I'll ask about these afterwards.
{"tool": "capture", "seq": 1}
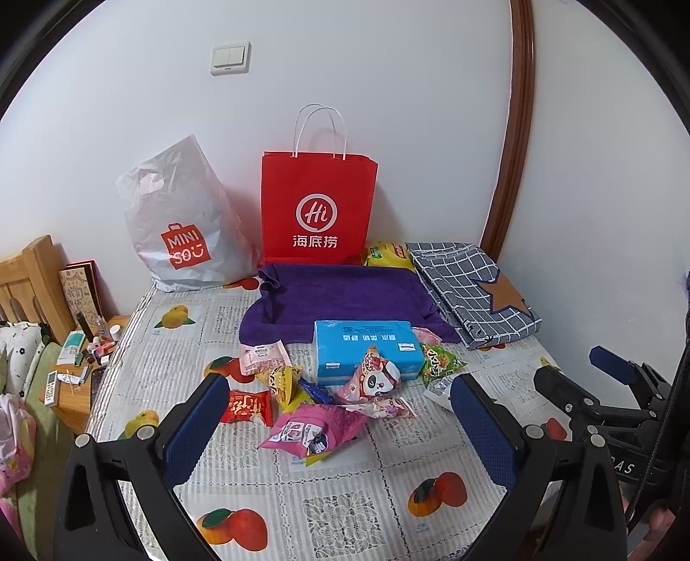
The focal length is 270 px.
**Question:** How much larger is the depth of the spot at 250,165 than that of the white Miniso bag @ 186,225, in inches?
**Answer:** 4.6

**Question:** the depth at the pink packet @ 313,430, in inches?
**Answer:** 9.9

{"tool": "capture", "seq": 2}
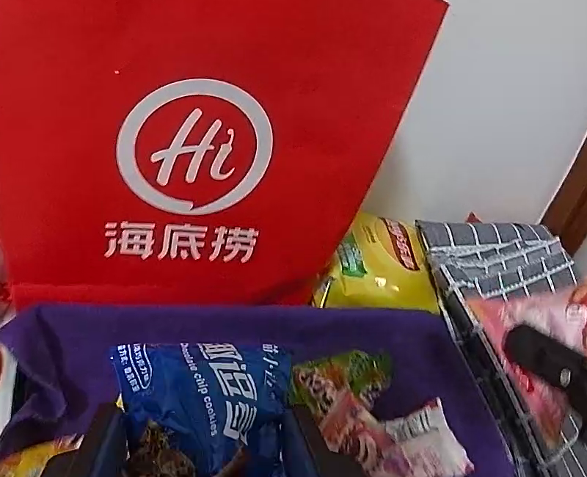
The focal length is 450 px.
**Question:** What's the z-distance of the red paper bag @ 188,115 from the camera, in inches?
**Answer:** 8.7

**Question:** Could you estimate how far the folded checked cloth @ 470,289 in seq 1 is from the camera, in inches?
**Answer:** 23.5

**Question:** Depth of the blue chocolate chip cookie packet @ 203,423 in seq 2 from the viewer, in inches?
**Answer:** 4.0

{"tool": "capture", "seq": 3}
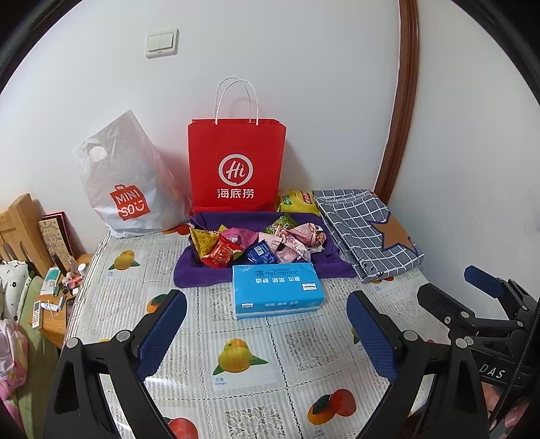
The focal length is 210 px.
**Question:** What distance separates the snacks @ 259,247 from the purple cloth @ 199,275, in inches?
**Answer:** 5.6

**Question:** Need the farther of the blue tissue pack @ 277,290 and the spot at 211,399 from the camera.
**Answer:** blue tissue pack @ 277,290

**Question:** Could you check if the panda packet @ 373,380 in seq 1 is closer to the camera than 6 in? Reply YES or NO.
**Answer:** NO.

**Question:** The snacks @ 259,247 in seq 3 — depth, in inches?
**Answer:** 17.7

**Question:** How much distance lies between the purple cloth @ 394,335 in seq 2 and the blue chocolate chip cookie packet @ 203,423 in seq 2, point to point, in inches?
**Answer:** 11.3

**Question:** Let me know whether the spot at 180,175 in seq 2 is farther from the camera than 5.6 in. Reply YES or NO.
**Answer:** YES.

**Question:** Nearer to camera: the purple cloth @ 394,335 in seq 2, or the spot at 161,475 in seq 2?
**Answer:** spot at 161,475 in seq 2

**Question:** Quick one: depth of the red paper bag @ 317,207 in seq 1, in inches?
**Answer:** 20.4

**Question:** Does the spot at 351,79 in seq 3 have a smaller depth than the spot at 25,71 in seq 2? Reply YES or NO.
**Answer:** NO.

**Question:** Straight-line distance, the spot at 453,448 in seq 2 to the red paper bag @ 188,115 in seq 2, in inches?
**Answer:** 11.4

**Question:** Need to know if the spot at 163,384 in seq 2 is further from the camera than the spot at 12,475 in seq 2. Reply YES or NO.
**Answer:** NO.

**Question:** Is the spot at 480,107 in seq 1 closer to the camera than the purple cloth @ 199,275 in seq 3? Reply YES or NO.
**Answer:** NO.

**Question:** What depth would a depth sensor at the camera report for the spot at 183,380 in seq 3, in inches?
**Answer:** 9.5

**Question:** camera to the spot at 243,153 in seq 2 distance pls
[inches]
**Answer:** 9.7

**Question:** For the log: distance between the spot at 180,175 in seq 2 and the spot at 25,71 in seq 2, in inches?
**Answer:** 4.0

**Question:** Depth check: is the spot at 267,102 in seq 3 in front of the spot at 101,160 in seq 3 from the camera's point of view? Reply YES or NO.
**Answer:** NO.

